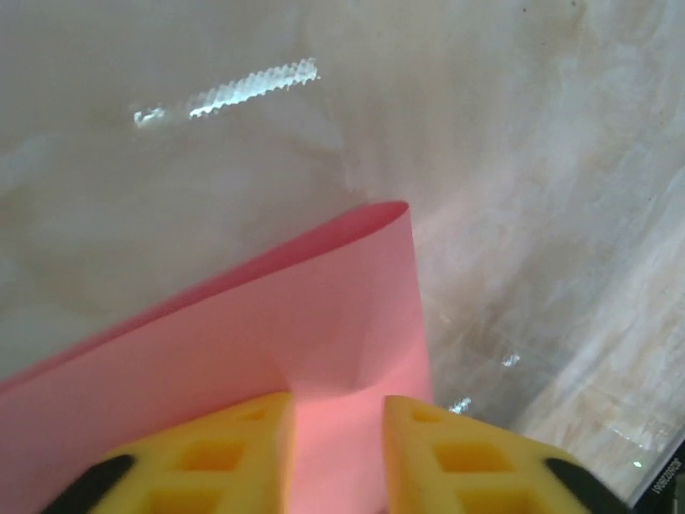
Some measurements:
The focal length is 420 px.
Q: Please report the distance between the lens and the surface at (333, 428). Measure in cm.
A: The surface at (333, 428) lies at roughly 10.7 centimeters from the camera.
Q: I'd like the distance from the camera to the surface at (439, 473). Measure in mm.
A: The surface at (439, 473) appears at a camera distance of 61 millimeters.
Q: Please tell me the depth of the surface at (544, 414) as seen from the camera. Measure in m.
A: Relative to the camera, the surface at (544, 414) sits at a depth of 0.184 meters.
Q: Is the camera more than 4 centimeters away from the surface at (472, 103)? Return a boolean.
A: true
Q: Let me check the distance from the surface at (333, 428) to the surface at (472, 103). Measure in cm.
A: Straight-line distance, the surface at (333, 428) to the surface at (472, 103): 8.7 centimeters.
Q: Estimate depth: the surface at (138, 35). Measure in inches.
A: The distance from the camera to the surface at (138, 35) is 2.3 inches.
